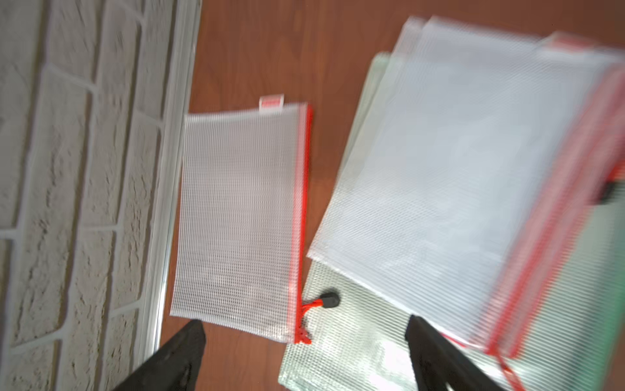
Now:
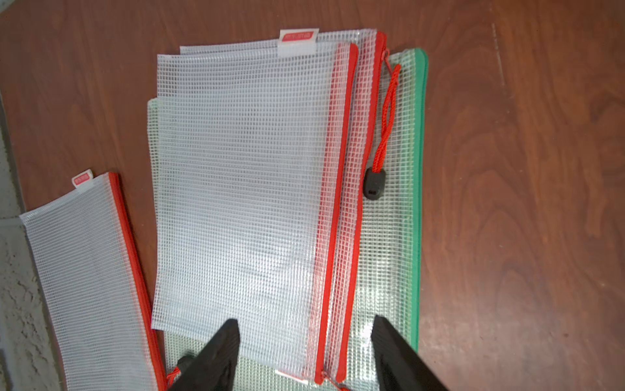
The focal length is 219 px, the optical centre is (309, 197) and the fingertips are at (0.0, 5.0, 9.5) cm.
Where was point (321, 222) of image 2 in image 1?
[532, 213]
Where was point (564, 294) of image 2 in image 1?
out of view
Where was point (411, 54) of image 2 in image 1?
out of view
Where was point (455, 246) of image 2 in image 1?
out of view
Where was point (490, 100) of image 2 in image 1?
out of view
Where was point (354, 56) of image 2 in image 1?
[624, 80]
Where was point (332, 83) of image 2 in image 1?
[590, 97]
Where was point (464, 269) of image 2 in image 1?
out of view
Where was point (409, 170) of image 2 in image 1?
out of view
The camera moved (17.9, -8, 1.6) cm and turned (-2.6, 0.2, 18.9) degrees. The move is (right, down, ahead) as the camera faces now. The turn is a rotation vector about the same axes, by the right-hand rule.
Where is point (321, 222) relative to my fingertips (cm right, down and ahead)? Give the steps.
In image 1: (532, 213)
Lens distortion: small
Corrected for the turn = (532, 213) rotated by (2.6, -0.2, -18.9) degrees = (523, 130)
Disparity in x = 523 - 321 = 202 px
Pixels from centre = 523 - 309 = 214 px
Depth = (focal length × move right - pixels from centre × move ahead) / disparity = (219 × 17.9 - 214 × 1.6) / 202 = (3920.1 - 342.4) / 202 = 3577.7 / 202 = 17.7 cm
Right of the camera = (x - centre x) × depth / focal length = (321 - 309) × 17.7 / 219 = 1.0 cm
Down from the camera = (y - centre y) × depth / focal length = (222 - 197) × 17.7 / 219 = 2.0 cm
From the fingertips = (right, down, depth) - fingertips = (1.0, 2.0, 17.7) - (0.0, 5.0, 9.5) = (1.0, -3.0, 8.2) cm
Would the fingertips close on that exact spot? no
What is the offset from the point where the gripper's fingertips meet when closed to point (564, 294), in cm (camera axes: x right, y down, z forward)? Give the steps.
In image 1: out of view, so can't triangulate
Depth ≈ 13.6 cm
Right of the camera ≈ 15.9 cm
Down from the camera ≈ 5.7 cm
From the fingertips = (right, down, depth) - fingertips = (15.9, 5.7, 13.6) - (0.0, 5.0, 9.5) = (15.9, 0.7, 4.1) cm
Would the fingertips close on that exact spot? no
